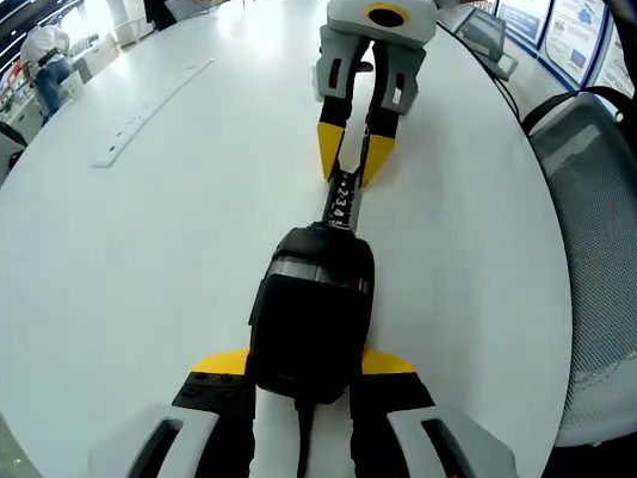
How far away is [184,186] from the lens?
0.713 ft

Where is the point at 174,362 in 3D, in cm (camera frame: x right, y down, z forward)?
(-10.4, 9.3, 14.5)

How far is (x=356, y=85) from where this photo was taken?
0.31m

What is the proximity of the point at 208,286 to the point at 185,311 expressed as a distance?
27 millimetres

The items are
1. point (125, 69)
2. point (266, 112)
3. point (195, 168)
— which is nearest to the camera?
point (195, 168)

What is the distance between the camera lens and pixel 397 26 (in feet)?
0.41

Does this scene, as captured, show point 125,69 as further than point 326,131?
Yes

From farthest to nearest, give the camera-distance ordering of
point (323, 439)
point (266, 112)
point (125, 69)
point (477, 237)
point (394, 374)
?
1. point (125, 69)
2. point (266, 112)
3. point (477, 237)
4. point (323, 439)
5. point (394, 374)

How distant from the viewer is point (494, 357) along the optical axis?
15.1 centimetres

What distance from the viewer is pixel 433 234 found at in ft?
0.66

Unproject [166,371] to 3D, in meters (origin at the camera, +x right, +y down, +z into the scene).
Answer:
(-0.111, 0.100, 0.141)

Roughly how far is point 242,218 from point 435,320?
0.572 ft

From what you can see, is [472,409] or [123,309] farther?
[123,309]

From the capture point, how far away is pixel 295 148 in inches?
9.48

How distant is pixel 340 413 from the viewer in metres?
0.14

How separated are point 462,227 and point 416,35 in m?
0.17

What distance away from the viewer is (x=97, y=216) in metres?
0.20

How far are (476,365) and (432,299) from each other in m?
0.07

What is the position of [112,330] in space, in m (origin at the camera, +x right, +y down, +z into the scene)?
(-0.174, 0.081, 0.149)

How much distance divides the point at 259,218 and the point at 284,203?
0.083 ft

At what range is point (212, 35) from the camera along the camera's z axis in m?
0.48

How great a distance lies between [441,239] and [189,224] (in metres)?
0.22
